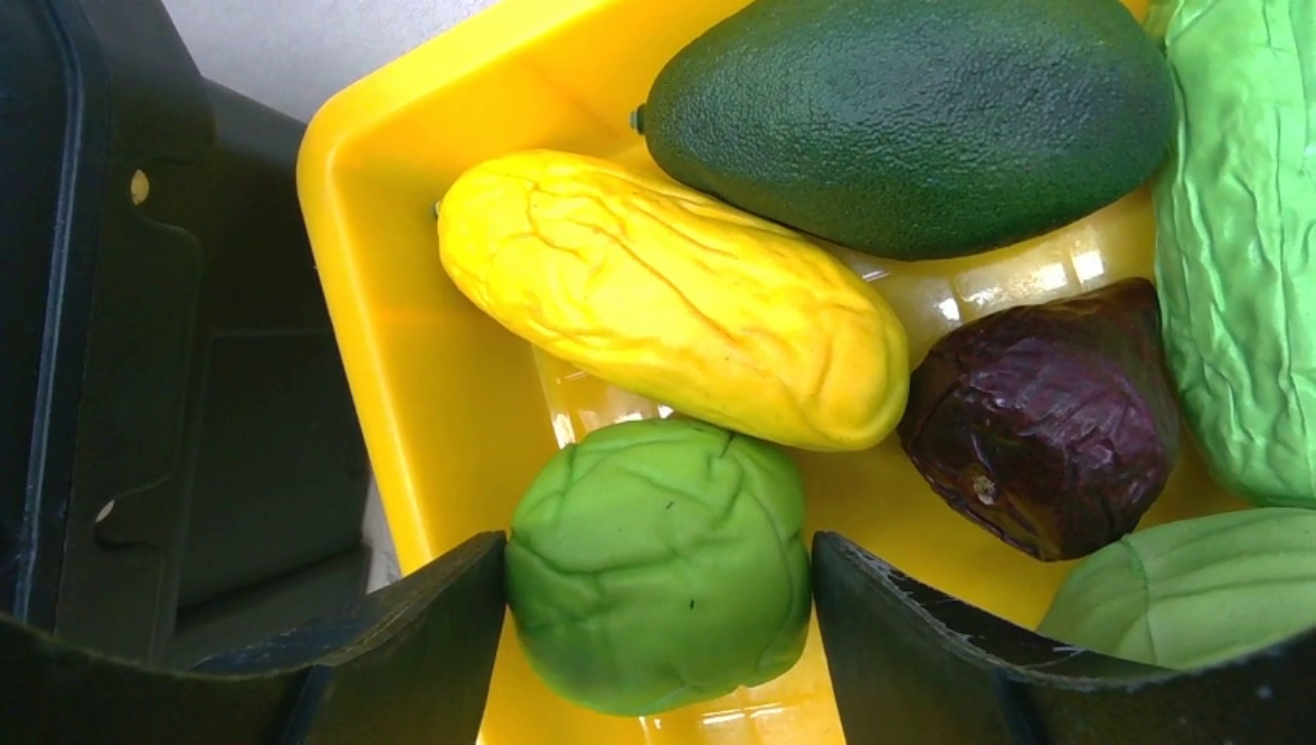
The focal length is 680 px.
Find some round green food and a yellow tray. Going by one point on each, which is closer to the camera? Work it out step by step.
Round green food: at (660, 559), depth ≈ 12.3 cm
Yellow tray: at (388, 357), depth ≈ 15.2 cm
Depths: 12.3 < 15.2
Closer to the camera: round green food
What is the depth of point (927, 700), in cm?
8.4
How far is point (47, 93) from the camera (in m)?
0.106
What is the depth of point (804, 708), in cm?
18.0
